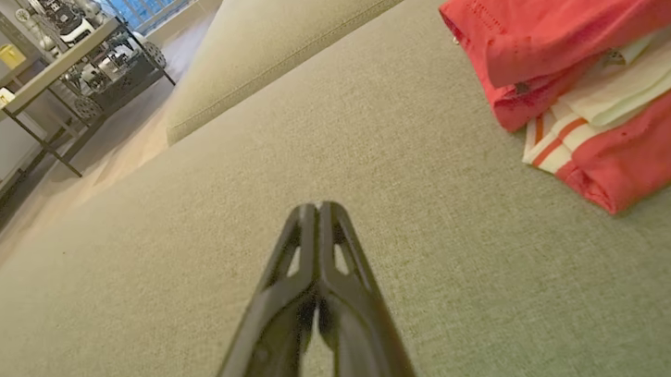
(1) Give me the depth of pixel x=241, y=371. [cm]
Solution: Around 6.5 cm.
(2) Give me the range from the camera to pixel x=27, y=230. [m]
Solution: Depth: 2.039 m.
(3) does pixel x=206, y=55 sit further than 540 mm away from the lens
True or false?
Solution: True.
